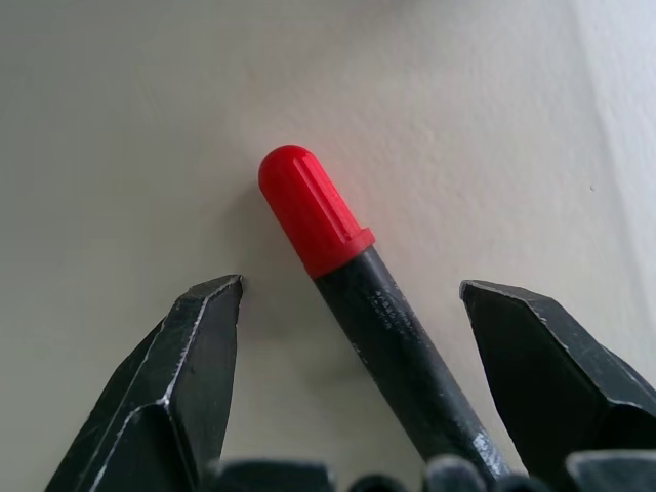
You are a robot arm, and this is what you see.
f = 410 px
- Find the distance between the spot at pixel (x=427, y=92) and the camera. A rough figure will do. Say it as you would aloud.
- Four inches.
- Let me know the depth of the spot at pixel (x=447, y=273). A rough figure will do. Say it as you would aloud.
- Four inches.
- Give me the direct distance from the spot at pixel (x=215, y=122) to the spot at pixel (x=447, y=273). A rough figure will do. Say it as you would aloud.
- Three inches.
- How far is the spot at pixel (x=308, y=403) to the spot at pixel (x=498, y=450)? A rough figure will do. Say it as you would aloud.
- Two inches.
